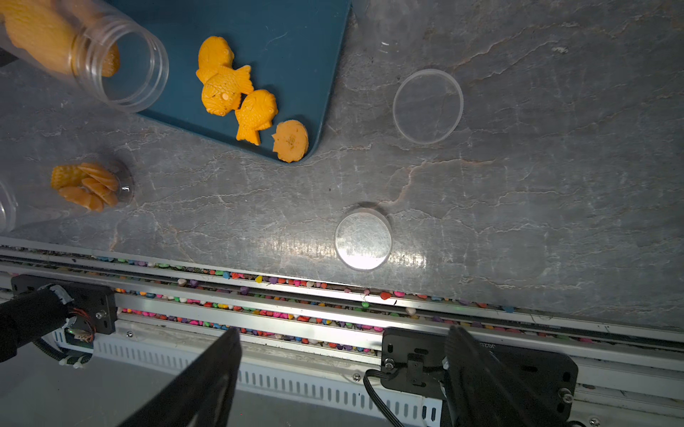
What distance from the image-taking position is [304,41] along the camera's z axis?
9.93 inches

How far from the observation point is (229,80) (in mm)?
253

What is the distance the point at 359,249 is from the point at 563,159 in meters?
0.216

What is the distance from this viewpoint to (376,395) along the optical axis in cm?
26.5

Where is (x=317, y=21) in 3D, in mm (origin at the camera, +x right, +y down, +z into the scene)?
(-27, -178, 246)

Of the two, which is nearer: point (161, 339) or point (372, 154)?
point (372, 154)

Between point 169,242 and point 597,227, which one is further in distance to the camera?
point 169,242

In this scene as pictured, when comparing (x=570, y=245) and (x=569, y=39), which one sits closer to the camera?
(x=569, y=39)

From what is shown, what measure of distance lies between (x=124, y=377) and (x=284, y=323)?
0.306m

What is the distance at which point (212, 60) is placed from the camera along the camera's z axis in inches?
10.02

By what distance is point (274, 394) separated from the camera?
333 millimetres

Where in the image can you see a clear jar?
(93, 55)

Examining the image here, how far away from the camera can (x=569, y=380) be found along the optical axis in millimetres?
251

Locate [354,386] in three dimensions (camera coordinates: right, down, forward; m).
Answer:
(0.013, 0.215, 0.308)

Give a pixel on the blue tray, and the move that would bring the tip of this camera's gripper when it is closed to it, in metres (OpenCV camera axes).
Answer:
(288, 37), offset (-0.059, -0.220, 0.159)

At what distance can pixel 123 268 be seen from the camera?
0.360 metres

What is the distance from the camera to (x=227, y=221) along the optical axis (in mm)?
308

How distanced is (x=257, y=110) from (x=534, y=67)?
0.892ft

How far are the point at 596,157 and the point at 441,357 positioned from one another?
0.794ft
